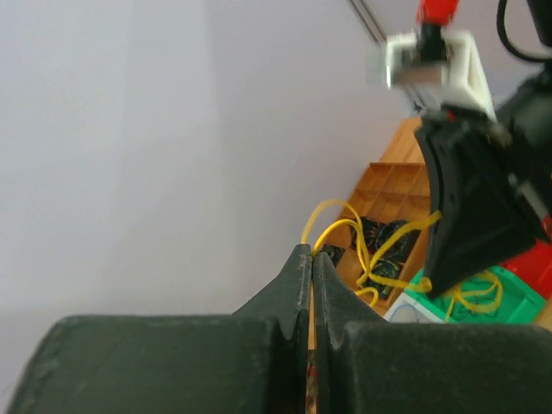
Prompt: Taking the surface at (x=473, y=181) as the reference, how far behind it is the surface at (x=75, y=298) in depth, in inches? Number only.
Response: 17.5

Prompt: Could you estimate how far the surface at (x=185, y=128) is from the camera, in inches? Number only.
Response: 28.9

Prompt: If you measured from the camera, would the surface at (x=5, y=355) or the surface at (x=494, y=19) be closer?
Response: surface at (x=5, y=355)

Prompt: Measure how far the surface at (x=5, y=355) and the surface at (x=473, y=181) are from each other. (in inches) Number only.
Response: 28.0

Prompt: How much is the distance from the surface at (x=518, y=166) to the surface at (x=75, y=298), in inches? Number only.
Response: 26.9

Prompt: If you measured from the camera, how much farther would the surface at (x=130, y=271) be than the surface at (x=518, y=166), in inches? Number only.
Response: 19.8

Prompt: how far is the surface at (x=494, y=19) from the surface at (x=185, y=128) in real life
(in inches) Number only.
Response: 27.4

